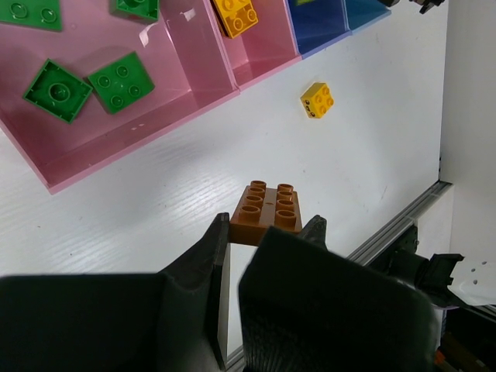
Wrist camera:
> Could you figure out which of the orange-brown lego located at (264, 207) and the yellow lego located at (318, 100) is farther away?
yellow lego
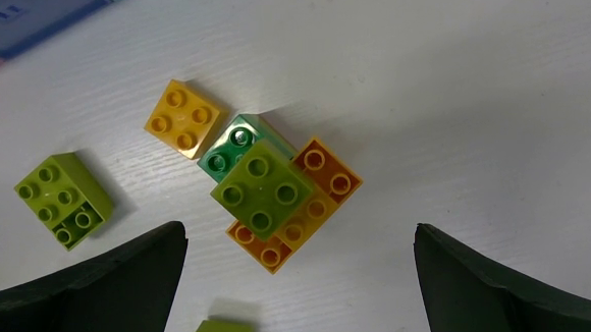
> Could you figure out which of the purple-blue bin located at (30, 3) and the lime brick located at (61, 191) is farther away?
lime brick
